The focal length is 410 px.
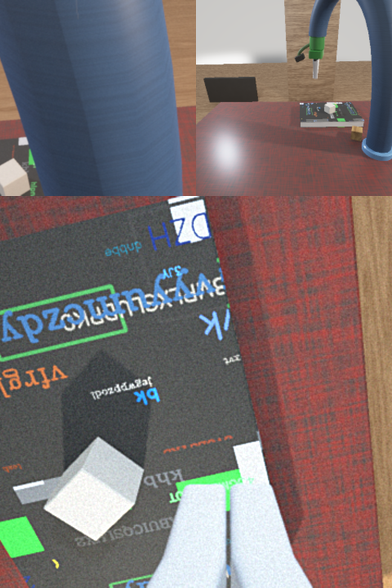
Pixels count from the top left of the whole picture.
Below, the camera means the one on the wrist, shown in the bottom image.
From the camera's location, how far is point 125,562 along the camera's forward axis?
0.893 feet

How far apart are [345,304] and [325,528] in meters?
0.164

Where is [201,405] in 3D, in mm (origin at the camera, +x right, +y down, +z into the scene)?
(3, 7, 226)

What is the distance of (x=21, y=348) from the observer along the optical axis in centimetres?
21.7

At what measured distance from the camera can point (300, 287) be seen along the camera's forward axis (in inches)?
8.81

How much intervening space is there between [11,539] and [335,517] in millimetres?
215

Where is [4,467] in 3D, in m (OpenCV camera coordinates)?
(-0.108, 0.043, 0.245)

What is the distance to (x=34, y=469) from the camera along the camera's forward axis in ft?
0.805

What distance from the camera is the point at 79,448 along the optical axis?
23.9 centimetres

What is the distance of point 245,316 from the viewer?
0.759 ft

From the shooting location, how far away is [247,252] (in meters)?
0.218

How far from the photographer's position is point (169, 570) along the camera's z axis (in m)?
0.070

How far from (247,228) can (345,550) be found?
0.239 m

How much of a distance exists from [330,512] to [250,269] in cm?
17.8

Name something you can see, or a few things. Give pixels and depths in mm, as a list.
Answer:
- block (96, 489): 210 mm
- book (80, 374): 221 mm
